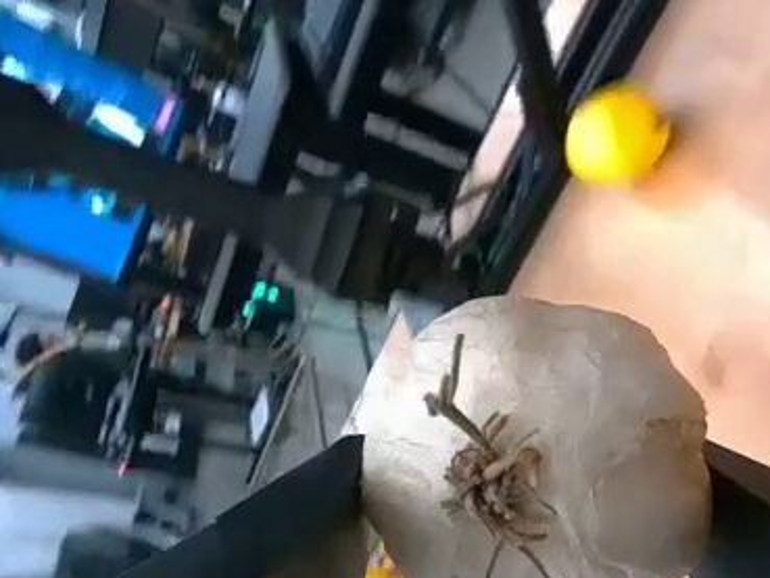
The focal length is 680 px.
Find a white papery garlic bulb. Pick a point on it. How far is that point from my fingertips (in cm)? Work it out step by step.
Where the fingertips would meet: pixel (535, 468), depth ≈ 11.0 cm
White papery garlic bulb: pixel (566, 370), depth ≈ 8.0 cm
Forward = object depth - fingertip depth = 8.0 - 11.0 = -3.0 cm
Right of the fingertips ≈ 0.1 cm
Down from the fingertips ≈ -1.7 cm
Straight-line distance = √(forward² + right² + down²) = √((-3.0)² + 0.1² + (-1.7)²) = 3.4 cm
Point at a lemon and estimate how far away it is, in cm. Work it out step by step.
Location: (618, 134)
Edge pixels: (586, 181), (644, 94)
Span in pixels = √((644 - 586)² + (181 - 94)²) = 105 px
Physical span ≈ 5.9 cm
Distance = focal length × physical span / span in pixels = 680 × 5.9 / 105 = 38.2 cm
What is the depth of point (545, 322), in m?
0.086
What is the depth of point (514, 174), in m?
0.533
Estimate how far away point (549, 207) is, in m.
0.515
